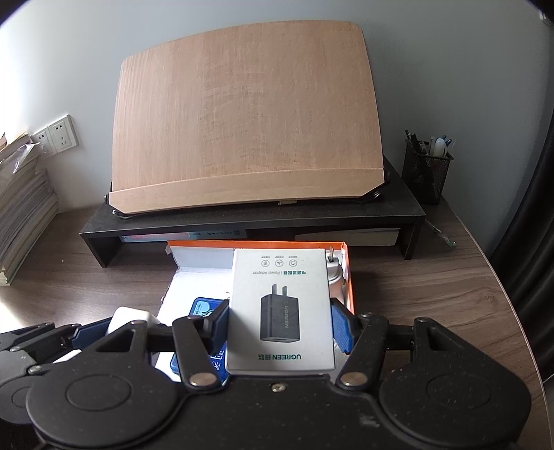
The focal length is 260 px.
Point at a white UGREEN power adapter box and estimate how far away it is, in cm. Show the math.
Location: (280, 308)
Edge pixels: (229, 311), (330, 311)
Size in the image = 330 - 229 = 101 px
True size ≈ 5.0 cm
Distance from the camera = focal length · true size / size in the image = 260 · 5.0 / 101 = 12.9 cm
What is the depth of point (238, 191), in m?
0.301
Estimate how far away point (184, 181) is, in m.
0.304
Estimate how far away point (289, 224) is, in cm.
29.1
